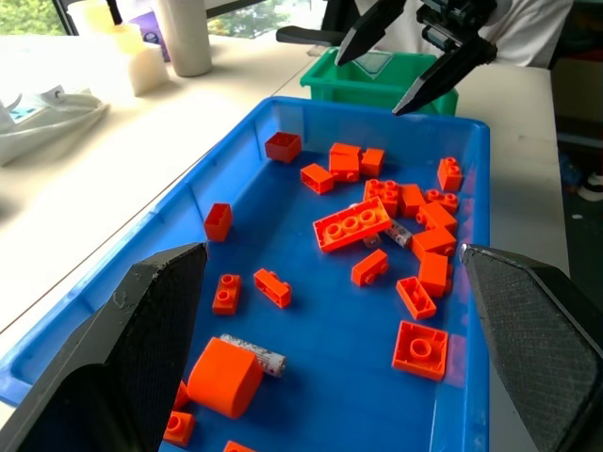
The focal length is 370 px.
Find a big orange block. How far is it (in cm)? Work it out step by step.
Position in the image: (223, 377)
Opposite edges: (211, 409), (239, 347)
Size in pixels = √((239 − 211)² + (409 − 347)²) = 68 px
True size ≈ 3.5 cm
Depth = focal length × true size / size in pixels = 370 × 3.5 / 68 = 19.0 cm
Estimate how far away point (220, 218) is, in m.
0.31
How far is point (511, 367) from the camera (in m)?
0.08
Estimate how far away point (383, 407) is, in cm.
21.2
